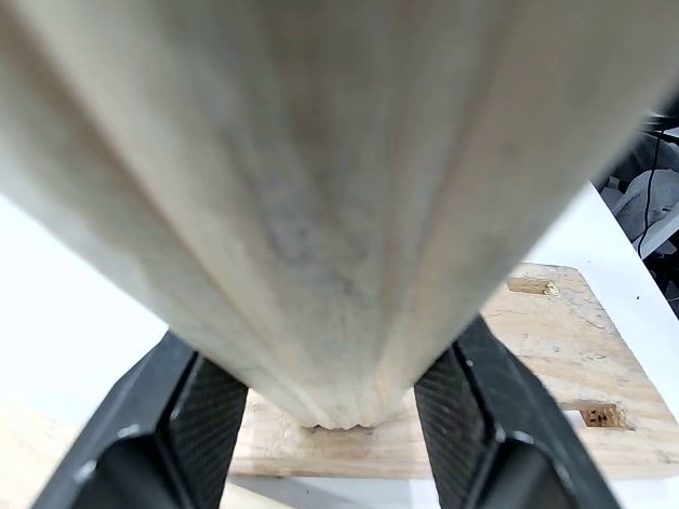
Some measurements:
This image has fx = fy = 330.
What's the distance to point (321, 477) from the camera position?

10.5 cm

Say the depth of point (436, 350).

6.3 cm

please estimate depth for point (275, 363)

6.2 cm

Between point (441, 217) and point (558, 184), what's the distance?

1.3 cm

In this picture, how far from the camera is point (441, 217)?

3.9 cm

